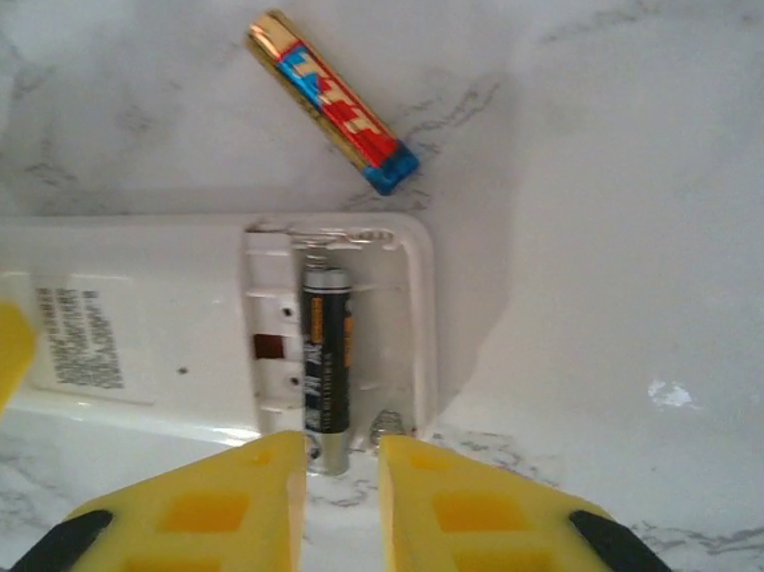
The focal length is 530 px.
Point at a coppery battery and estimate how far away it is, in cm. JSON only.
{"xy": [329, 99], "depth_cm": 9.9}
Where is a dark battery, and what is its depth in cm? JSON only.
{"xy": [328, 359], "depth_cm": 10.6}
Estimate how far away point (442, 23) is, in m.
0.10
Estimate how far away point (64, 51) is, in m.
0.13
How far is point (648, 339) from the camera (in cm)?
9.9
